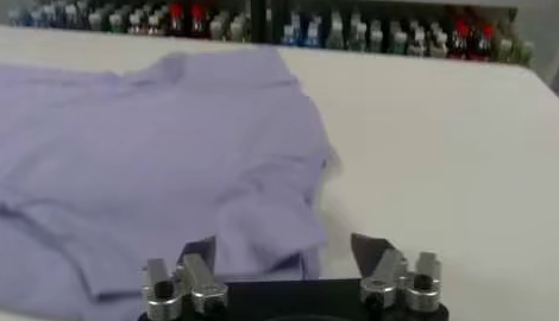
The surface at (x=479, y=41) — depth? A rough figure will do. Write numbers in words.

One hundred thirty-one centimetres

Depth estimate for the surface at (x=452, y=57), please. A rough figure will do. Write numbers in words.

One hundred thirty-four centimetres

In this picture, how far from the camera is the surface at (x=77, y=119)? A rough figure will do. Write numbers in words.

Forty-one centimetres

